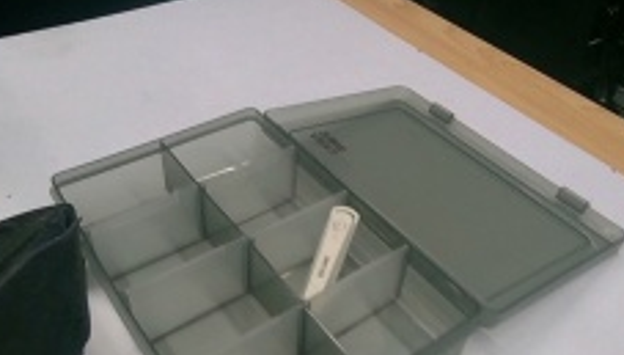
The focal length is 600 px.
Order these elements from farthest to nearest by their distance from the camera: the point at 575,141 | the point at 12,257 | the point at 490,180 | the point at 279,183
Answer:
the point at 575,141, the point at 490,180, the point at 279,183, the point at 12,257

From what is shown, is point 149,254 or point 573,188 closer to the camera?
point 149,254

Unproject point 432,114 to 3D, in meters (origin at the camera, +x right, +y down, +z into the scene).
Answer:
(0.091, -0.047, 0.450)

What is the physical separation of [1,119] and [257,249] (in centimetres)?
25.2

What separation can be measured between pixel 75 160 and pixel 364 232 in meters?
0.200

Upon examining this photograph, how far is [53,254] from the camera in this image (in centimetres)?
7.6

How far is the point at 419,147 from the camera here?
419 mm

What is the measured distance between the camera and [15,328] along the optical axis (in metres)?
0.068

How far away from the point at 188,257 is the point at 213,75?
20.0 cm

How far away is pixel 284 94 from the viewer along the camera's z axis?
477 millimetres

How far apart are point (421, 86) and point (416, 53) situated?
0.055m

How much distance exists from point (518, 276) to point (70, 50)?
1.310ft

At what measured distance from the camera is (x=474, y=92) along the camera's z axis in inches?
19.35

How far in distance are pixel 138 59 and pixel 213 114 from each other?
0.340ft

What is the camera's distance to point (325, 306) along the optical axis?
0.921 ft

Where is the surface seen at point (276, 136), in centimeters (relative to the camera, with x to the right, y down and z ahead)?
(-2.2, -2.5, 37.3)

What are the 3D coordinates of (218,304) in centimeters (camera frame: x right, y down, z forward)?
(-4.8, 6.6, 31.1)

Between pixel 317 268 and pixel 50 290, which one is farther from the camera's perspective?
pixel 317 268

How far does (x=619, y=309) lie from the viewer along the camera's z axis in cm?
32.5

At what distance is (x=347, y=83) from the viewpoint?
49.3 cm

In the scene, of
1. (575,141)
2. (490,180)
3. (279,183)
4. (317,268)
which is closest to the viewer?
(317,268)

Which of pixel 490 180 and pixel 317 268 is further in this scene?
pixel 490 180

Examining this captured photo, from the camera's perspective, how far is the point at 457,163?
0.407 meters
